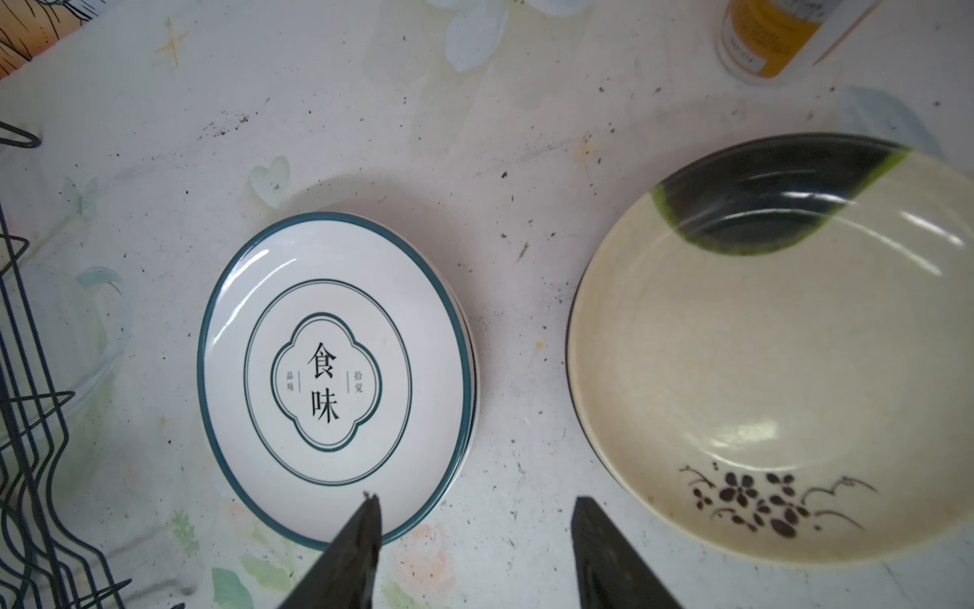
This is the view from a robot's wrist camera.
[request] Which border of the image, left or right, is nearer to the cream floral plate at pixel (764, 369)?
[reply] right
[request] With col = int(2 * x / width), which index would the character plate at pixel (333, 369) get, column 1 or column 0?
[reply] column 0
